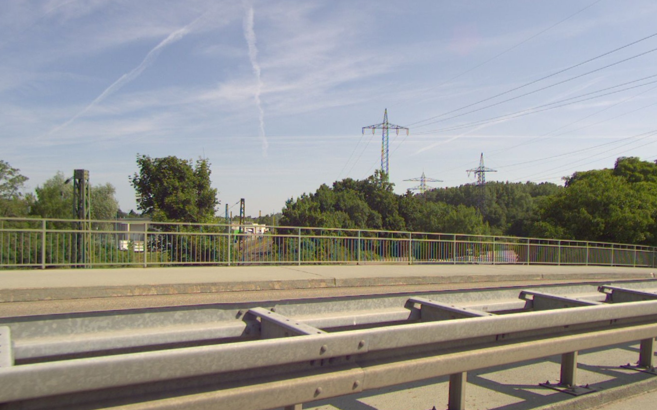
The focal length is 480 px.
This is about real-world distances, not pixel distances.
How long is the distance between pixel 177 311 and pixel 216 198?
35.6 ft

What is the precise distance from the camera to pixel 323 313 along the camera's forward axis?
25.6 ft

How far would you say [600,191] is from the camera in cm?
3185

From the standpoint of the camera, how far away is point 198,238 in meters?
16.2

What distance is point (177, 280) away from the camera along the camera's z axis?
33.2 feet

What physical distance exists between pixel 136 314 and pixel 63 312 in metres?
1.17

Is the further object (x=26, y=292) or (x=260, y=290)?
(x=260, y=290)

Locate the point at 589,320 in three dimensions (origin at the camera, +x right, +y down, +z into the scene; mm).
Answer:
(1851, 803, 3611)

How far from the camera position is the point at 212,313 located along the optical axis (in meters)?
7.41

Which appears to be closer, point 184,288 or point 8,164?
point 184,288

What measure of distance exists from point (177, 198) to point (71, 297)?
336 inches

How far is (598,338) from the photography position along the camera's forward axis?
358cm

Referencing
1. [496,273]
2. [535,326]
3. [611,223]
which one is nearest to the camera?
[535,326]

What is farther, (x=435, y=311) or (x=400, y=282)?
(x=400, y=282)

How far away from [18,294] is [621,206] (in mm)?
31525

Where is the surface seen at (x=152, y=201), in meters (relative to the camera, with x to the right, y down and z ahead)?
(-6.50, -0.11, 17.13)

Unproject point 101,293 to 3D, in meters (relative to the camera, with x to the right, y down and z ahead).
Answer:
(-4.49, 1.69, 9.00)

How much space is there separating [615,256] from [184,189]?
23.8 meters

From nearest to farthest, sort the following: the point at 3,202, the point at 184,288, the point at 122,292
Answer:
the point at 122,292, the point at 184,288, the point at 3,202

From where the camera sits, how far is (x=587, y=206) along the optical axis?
31942 mm

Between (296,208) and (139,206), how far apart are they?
38.5m

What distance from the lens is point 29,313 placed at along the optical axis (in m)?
6.99

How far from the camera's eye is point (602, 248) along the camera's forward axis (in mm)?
27186
